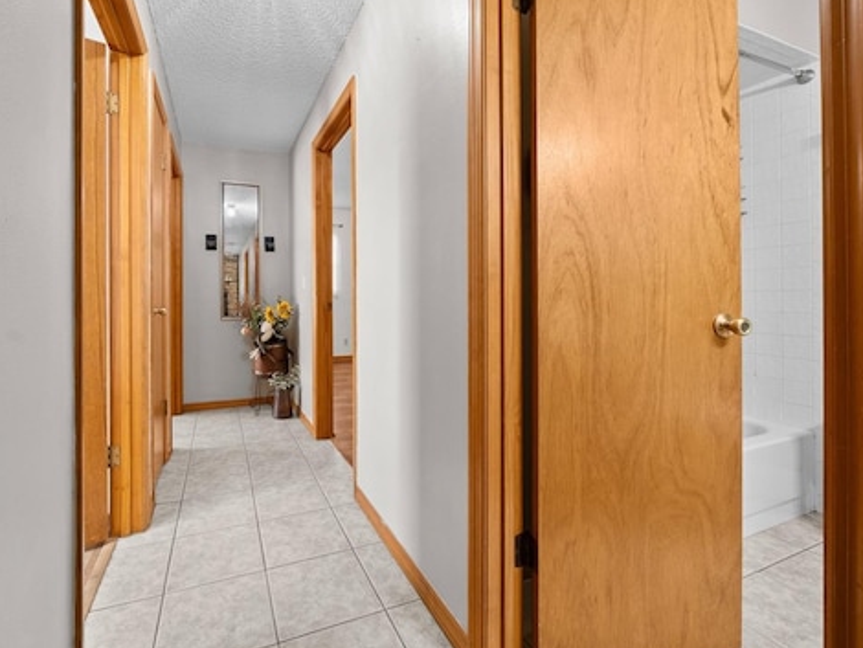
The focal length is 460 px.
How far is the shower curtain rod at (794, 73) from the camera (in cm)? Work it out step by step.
Opposite edges: (740, 56), (815, 76)
Actual span ≈ 38.4 cm
Apparent span = √((815 − 740)² + (76 − 56)²) = 78 px
Depth = focal length × actual span ÷ apparent span = 460 × 38.4 ÷ 78 = 226.5 cm
